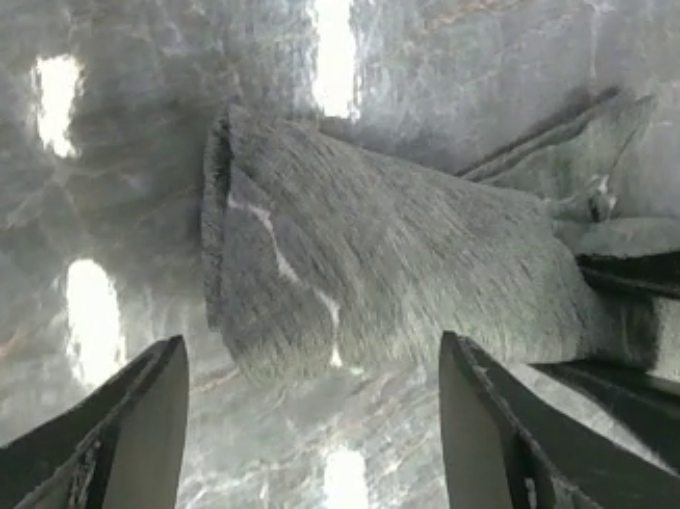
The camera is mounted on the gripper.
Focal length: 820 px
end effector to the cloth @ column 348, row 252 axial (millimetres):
33
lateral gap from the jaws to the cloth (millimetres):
7 to the right
